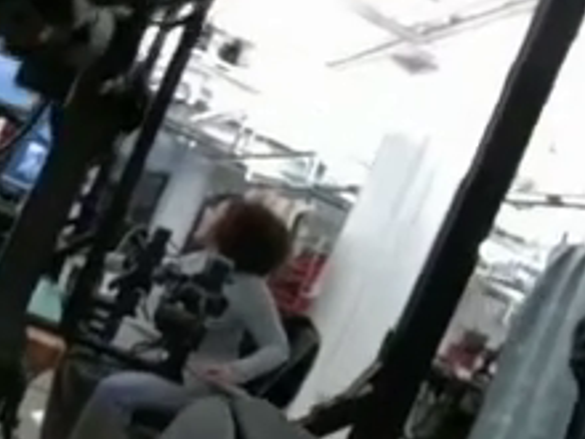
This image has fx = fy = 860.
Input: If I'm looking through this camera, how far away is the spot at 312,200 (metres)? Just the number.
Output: 5.16
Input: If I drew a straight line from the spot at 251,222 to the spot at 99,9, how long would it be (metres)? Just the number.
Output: 2.22
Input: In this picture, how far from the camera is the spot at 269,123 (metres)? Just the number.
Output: 5.05
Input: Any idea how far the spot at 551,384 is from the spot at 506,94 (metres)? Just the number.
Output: 2.53
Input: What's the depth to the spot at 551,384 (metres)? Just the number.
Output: 3.14
